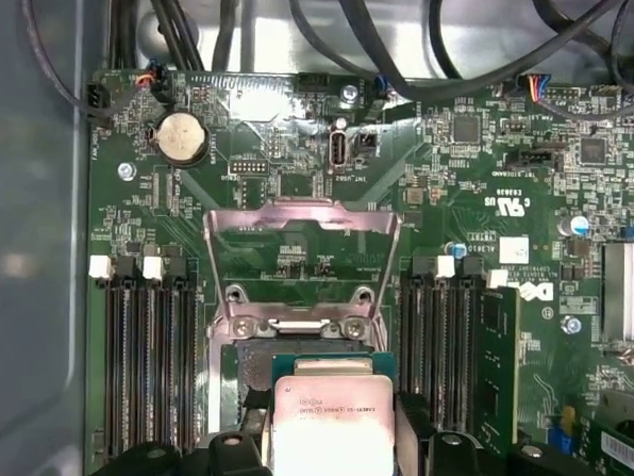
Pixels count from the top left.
[request] How do the cpu at (327, 437) and the spot at pixel (365, 141) compare, which is closer to the camera?
[reply] the cpu at (327, 437)
[request] What's the camera depth reading for the spot at pixel (460, 168), in millimetres? Roughly is fine.
[reply] 187 mm
[request] Please tell me the depth of the spot at pixel (177, 216) as seen from the camera. Report lengths in millimetres. Roughly is fine.
[reply] 180 mm
[request] Find the depth of the spot at pixel (242, 294). Report lengths in millimetres. Roughly is fine.
[reply] 179 mm
[request] How far off is the spot at pixel (326, 327) from whoever took this picture, in millimetres? Roughly is fine.
[reply] 179 mm
[request] How far would I have to move to get from the spot at pixel (242, 294) to the cpu at (327, 437) in a straight line, in millimetres? Roughly is fine.
[reply] 67 mm
[request] What's the range from the camera to the spot at pixel (513, 112), in millimetres? Roughly is fine.
[reply] 189 mm
[request] Distance of the spot at pixel (66, 167) from the lens, in millimetres? Roughly is fine.
[reply] 164 mm
